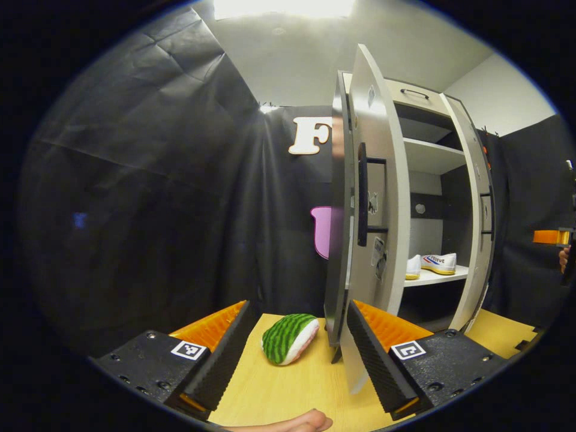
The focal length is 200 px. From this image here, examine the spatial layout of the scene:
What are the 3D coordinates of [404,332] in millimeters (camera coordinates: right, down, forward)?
(66, 77, 75)

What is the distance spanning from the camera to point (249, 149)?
0.898m

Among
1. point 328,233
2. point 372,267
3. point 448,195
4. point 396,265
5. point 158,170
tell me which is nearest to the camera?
point 396,265

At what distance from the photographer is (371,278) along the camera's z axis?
0.241 meters

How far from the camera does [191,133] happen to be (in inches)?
18.07

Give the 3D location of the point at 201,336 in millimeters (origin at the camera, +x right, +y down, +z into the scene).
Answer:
(-52, 79, 82)

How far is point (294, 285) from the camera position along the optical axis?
0.937 meters

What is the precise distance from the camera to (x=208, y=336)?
84mm

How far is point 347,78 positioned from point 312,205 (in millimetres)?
664

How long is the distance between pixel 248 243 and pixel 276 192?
0.325 meters

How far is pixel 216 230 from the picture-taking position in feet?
2.195

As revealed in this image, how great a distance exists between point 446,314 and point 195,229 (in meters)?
0.889

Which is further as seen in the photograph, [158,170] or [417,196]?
[417,196]

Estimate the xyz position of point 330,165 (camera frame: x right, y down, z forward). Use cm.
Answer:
(20.8, -28.8, 90.8)

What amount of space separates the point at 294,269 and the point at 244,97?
39.59 inches

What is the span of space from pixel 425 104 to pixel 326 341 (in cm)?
102.5

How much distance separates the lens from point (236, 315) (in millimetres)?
117

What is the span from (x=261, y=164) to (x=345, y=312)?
86.6 cm

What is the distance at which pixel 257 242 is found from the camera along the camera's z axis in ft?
3.181

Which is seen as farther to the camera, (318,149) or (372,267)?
(318,149)

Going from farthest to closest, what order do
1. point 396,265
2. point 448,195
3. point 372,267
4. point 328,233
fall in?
point 328,233
point 448,195
point 372,267
point 396,265

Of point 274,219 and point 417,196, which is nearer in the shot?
point 417,196

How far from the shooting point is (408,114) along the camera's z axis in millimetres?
475
